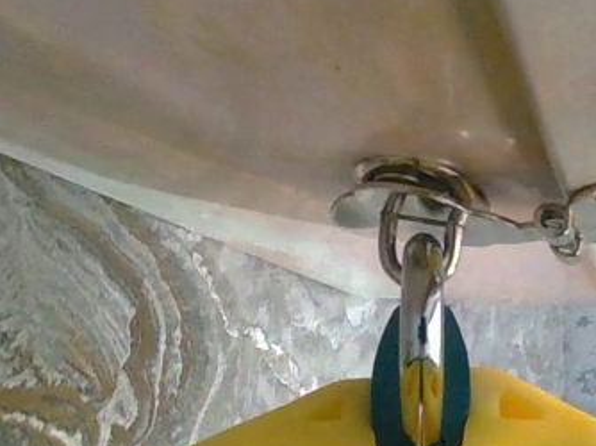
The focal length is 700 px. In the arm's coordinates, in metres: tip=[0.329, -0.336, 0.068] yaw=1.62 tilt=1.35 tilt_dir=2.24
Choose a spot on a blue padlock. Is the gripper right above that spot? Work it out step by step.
Blue padlock: at (402, 375)
Going straight down, the gripper lands at: (99, 393)
Offset right in the image ≈ -0.016 m (measured parallel to the ground, though from here the point appears right of the landing spot)
Offset up in the image ≈ 0.008 m
Image right, in the arm's axes = (cos(yaw), sin(yaw)) = (cos(1.62), sin(1.62)) = (-0.049, 0.999)
Image up, in the arm's axes = (-sin(yaw), cos(yaw)) = (-0.999, -0.049)
Move = offset right × image right + offset up × image up = -0.016 × (-0.049, 0.999) + 0.008 × (-0.999, -0.049) = (-0.007, -0.016) m
Target = tip + move = (0.329, -0.336) + (-0.007, -0.016) = (0.322, -0.352) m
Distance to move = √((-0.007)² + (-0.016)²) = 0.017 m
Lined up (within 0.02 m)? 0.017 < 0.02, so yes
